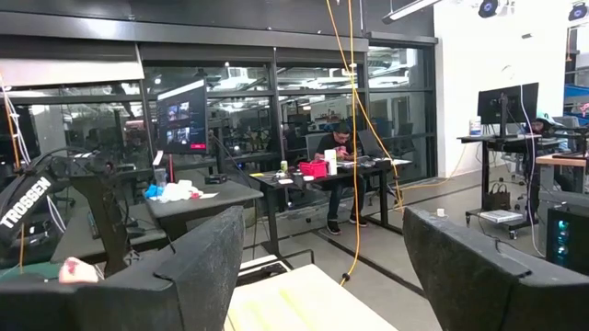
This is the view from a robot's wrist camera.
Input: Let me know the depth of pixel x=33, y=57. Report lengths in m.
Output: Depth: 2.80 m.
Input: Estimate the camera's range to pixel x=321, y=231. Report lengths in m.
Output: I'd say 3.56 m.
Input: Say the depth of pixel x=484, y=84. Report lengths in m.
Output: I'd say 5.12 m.
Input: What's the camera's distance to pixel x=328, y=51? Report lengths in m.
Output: The camera is 4.31 m from pixel x=328, y=51.
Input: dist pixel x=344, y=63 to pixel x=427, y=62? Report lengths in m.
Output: Straight line: 1.79 m.
